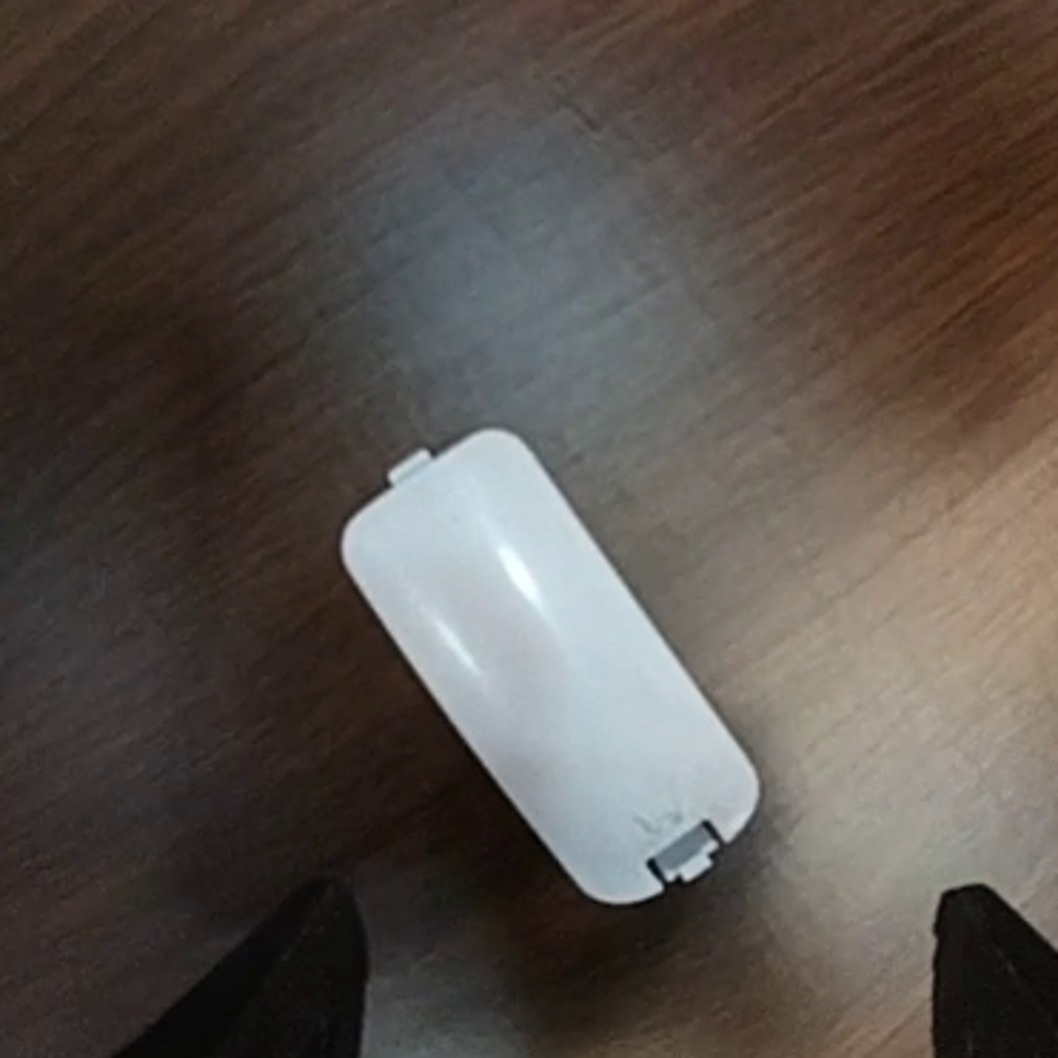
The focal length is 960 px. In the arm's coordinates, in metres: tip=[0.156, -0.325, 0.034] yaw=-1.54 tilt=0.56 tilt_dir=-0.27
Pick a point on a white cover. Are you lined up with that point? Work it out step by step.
White cover: at (548, 663)
Where the gripper would land: (617, 879)
Gap right in the image ≈ -0.009 m
Gap up in the image ≈ 0.027 m
Image right, in the arm's axes = (cos(yaw), sin(yaw)) = (cos(-1.54), sin(-1.54)) = (0.031, -1.000)
Image up, in the arm's axes = (-sin(yaw), cos(yaw)) = (1.000, 0.031)
Move = gap right × image right + gap up × image up = -0.009 × (0.031, -1.000) + 0.027 × (1.000, 0.031) = (0.027, 0.010) m
Target = tip + move = (0.156, -0.325) + (0.027, 0.010) = (0.183, -0.315) m
Length of the move = √(0.027² + 0.010²) = 0.029 m
Lined up (within 0.02 m)? 0.029 ≥ 0.02, so no
